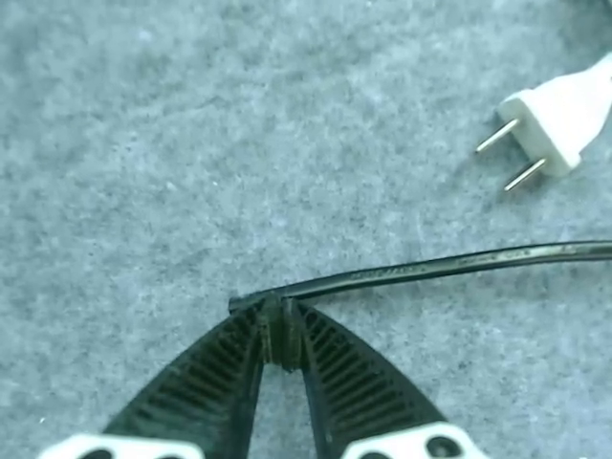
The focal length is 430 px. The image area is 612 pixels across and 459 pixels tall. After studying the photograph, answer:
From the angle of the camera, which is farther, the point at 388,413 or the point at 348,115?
the point at 348,115

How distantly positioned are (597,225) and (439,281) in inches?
1.76

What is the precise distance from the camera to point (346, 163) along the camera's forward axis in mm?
118

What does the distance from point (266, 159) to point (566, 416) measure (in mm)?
112

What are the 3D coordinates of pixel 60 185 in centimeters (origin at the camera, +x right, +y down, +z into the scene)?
(-7.3, -1.2, 12.2)

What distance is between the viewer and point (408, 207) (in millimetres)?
119

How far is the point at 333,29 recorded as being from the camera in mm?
115

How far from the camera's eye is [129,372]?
0.127 m

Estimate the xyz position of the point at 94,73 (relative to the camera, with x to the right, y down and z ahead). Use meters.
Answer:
(-0.062, -0.043, 0.119)

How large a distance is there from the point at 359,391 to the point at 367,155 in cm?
6.1

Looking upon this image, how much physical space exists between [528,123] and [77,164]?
123mm

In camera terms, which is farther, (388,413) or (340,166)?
(340,166)

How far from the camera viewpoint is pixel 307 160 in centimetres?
11.9

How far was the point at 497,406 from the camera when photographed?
0.407 feet

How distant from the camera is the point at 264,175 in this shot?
120 millimetres

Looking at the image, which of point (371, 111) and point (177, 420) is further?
point (371, 111)

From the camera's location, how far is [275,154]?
119mm

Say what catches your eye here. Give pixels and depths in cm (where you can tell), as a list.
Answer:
- white two-prong plug (559, 115): 11.1 cm
- grey carpet (144, 143): 12.0 cm
- black cable (430, 271)
